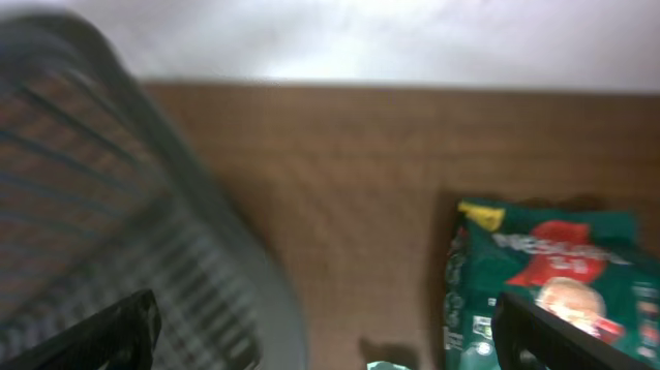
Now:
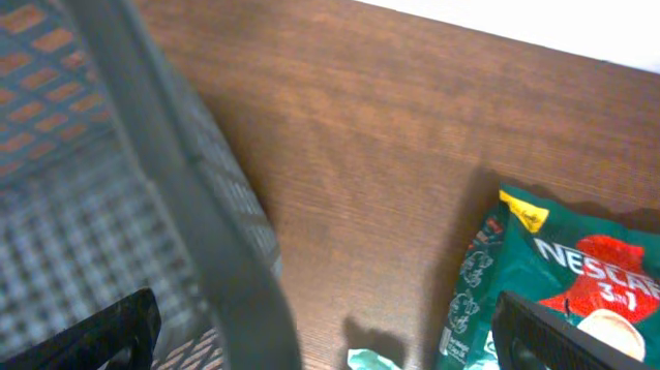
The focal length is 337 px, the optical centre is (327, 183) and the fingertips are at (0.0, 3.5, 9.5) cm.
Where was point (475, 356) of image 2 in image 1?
[468, 340]
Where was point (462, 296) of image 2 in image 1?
[450, 295]
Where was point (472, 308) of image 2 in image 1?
[458, 302]
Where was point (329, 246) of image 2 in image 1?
[332, 280]
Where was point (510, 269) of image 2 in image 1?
[478, 261]
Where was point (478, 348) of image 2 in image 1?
[469, 333]
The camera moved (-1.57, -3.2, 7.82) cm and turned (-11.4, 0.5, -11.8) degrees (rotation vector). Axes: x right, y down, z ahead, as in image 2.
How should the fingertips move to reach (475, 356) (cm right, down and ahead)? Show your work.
Match in image 1: (468, 340)
Lens distortion: small
With the camera's turn undone = (468, 340) rotated by (11.4, -0.5, 11.8) degrees = (428, 287)
Disparity in y = 287 − 356 = -69 px
Pixels from centre = 287 − 183 = 104 px
Depth = (focal length × move down − pixels from centre × move ahead) ÷ disparity = (337 × (-3.2) − 104 × 7.82) ÷ (-69) = (-1078.4 − 813.28) ÷ (-69) = -1891.68 ÷ (-69) = 27.4 cm
Right of the camera ≈ 12.2 cm
Down from the camera ≈ 14.2 cm
From the fingertips = (right, down, depth) − fingertips = (12.2, 14.2, 27.4) − (0.0, 3.5, 9.5) = (12.2, 10.7, 17.9) cm
Between the fingers? no
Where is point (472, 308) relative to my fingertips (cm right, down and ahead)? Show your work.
Match in image 1: (458, 302)
Lens distortion: small
With the camera's turn undone = (458, 302) rotated by (11.4, -0.5, 11.8) degrees = (429, 253)
Disparity in y = 253 − 308 = -55 px
Pixels from centre = 253 − 183 = 70 px
Depth = (focal length × move down − pixels from centre × move ahead) ÷ disparity = (337 × (-3.2) − 70 × 7.82) ÷ (-55) = (-1078.4 − 547.4) ÷ (-55) = -1625.8 ÷ (-55) = 29.6 cm
Right of the camera ≈ 12.9 cm
Down from the camera ≈ 11.1 cm
From the fingertips = (right, down, depth) − fingertips = (12.9, 11.1, 29.6) − (0.0, 3.5, 9.5) = (12.9, 7.6, 20.1) cm
Between the fingers? no
